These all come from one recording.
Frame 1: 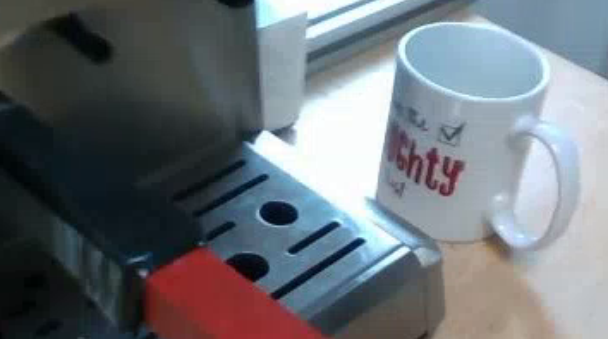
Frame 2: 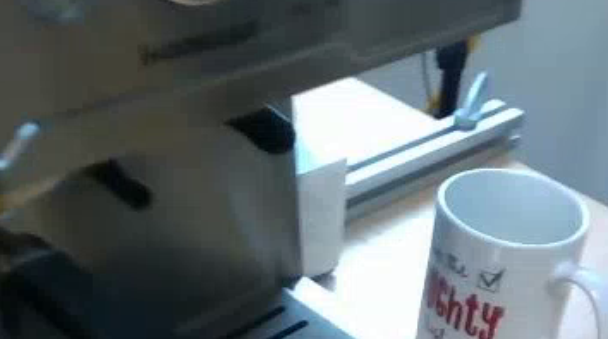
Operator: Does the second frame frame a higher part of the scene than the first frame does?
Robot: yes
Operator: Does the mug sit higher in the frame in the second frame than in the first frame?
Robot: no
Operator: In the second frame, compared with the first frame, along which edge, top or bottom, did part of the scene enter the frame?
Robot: top
